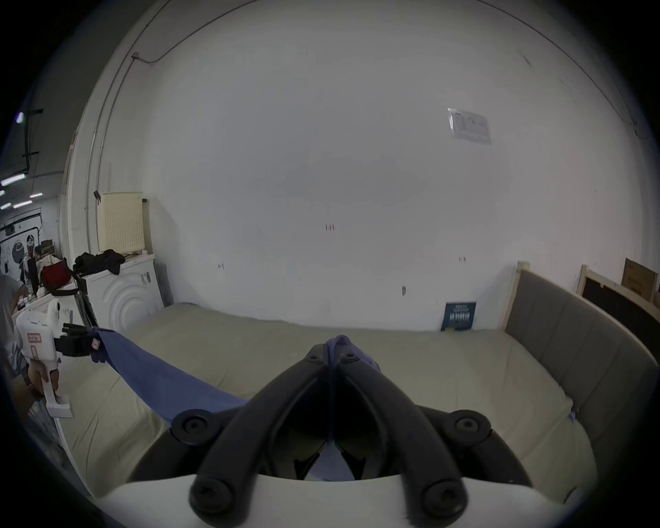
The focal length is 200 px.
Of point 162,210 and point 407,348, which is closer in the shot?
point 407,348

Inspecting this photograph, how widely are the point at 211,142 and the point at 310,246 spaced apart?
2.821ft

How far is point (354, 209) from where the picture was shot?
79.6cm

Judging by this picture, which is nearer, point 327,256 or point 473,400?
point 473,400

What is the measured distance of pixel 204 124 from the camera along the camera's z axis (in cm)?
81.9

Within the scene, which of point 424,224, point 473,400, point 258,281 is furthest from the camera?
point 258,281

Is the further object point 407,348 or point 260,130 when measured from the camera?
point 260,130

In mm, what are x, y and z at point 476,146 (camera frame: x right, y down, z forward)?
(662, -532, 610)

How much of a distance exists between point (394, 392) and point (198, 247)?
1.27 metres

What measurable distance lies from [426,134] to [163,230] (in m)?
1.69

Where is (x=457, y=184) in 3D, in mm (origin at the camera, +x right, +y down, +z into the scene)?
(549, -346, 679)

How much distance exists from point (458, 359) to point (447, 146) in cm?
87.1

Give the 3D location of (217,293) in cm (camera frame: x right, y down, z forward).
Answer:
(-68.0, 17.7, 104.8)

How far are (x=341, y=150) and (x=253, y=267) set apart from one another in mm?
700

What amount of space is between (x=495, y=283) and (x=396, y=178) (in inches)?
27.50

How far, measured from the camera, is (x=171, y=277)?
1133 mm

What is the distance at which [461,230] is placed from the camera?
722mm

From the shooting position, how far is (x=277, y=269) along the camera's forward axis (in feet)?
3.04

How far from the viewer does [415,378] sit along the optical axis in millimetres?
525

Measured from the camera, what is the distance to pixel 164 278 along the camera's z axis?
114.5 cm

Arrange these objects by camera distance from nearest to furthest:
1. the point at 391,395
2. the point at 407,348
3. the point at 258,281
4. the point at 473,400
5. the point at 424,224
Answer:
the point at 391,395
the point at 473,400
the point at 407,348
the point at 424,224
the point at 258,281

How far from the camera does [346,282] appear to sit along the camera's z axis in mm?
876

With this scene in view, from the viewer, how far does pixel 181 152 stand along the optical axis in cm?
89.0
